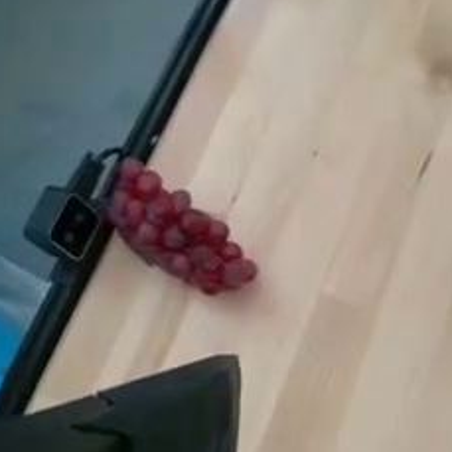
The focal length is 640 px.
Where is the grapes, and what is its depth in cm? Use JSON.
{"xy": [176, 227], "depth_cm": 48.2}
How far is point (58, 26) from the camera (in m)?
2.15
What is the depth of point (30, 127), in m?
1.98
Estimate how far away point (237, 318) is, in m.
0.48
